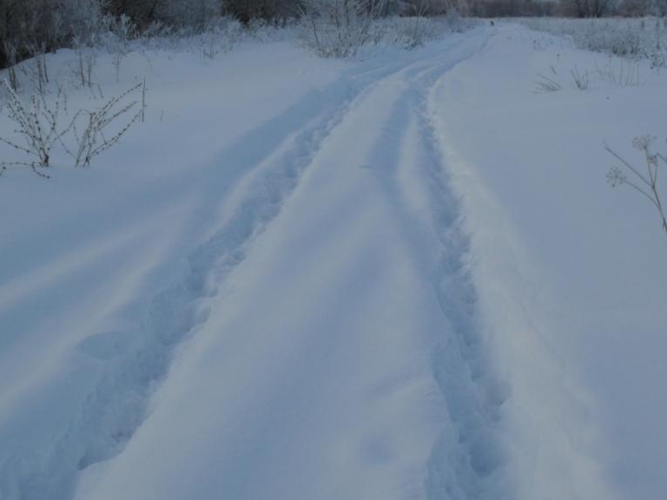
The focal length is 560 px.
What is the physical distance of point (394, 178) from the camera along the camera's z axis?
16.4 ft

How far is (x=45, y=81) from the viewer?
32.7 ft

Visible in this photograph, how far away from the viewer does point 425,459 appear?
2.00 meters

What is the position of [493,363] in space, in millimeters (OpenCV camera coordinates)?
(752, 531, 2634)

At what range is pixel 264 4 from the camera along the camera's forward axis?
2533 cm

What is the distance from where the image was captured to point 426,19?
26.8 metres

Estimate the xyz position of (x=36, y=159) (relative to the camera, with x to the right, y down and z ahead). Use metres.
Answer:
(-2.64, -0.81, 5.00)

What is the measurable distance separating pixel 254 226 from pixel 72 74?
7.73m

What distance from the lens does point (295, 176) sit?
519 cm

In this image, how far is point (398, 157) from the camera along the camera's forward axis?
5.63 meters

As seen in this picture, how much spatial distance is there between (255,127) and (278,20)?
66.4ft

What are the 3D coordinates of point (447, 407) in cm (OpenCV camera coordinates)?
(47, 65, 231)

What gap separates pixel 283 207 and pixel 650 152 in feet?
10.8

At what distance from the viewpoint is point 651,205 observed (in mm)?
3901

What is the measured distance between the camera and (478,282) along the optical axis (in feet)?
10.9
